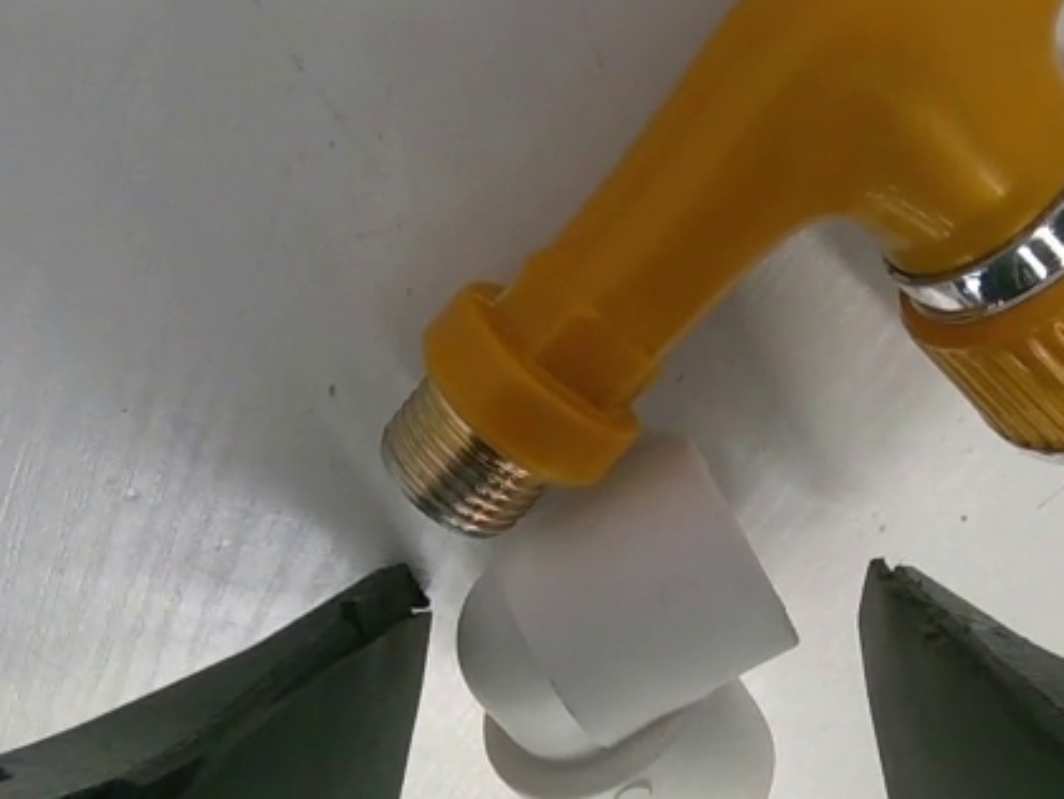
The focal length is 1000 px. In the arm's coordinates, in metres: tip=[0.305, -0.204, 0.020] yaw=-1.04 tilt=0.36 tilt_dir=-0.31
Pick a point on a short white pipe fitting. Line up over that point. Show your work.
Short white pipe fitting: pixel (622, 648)
Going straight down, the gripper lands at: (641, 584)
Gap right in the picture ≈ -0.009 m
Gap up in the picture ≈ 0.017 m, after correcting for the viewing angle (in raw pixels, the point is below the landing spot)
Picture right, in the arm's axes = (cos(yaw), sin(yaw)) = (cos(-1.04), sin(-1.04)) = (0.506, -0.862)
Picture up, in the arm's axes = (-sin(yaw), cos(yaw)) = (0.862, 0.506)
Move = gap right × picture right + gap up × picture up = -0.009 × (0.506, -0.862) + 0.017 × (0.862, 0.506) = (0.010, 0.016) m
Target = tip + move = (0.305, -0.204) + (0.010, 0.016) = (0.315, -0.188) m
Distance to move = √(0.010² + 0.016²) = 0.019 m
Lined up already (within 0.02 m)? 0.019 < 0.02, so yes
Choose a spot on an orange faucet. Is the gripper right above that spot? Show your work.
Orange faucet: pixel (850, 127)
Going straight down, the gripper lands at: (641, 584)
Gap right in the picture ≈ 0.019 m
Gap up in the picture ≈ 0.071 m
Picture right, in the arm's axes = (cos(yaw), sin(yaw)) = (cos(-1.04), sin(-1.04)) = (0.506, -0.862)
Picture up, in the arm's axes = (-sin(yaw), cos(yaw)) = (0.862, 0.506)
Move = gap right × picture right + gap up × picture up = 0.019 × (0.506, -0.862) + 0.071 × (0.862, 0.506) = (0.071, 0.020) m
Target = tip + move = (0.305, -0.204) + (0.071, 0.020) = (0.376, -0.184) m
Distance to move = √(0.071² + 0.020²) = 0.074 m
Lined up (within 0.02 m)? 0.074 ≥ 0.02, so no
